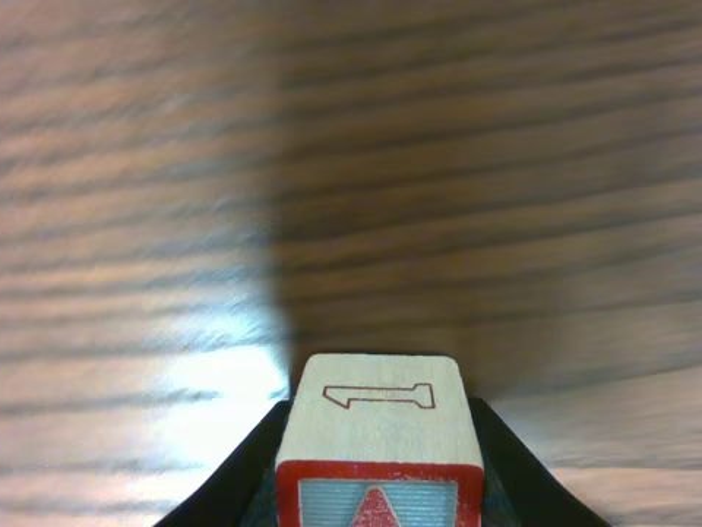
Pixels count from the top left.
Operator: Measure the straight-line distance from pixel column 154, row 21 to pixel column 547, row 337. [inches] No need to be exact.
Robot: about 4 in
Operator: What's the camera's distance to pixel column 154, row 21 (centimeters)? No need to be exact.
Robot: about 8 cm
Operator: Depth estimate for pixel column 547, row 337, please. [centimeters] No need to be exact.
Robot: about 9 cm
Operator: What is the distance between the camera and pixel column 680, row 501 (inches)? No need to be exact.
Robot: about 4 in
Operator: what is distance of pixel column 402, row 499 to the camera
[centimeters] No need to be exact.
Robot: about 7 cm
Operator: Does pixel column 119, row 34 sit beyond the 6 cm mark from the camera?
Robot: yes
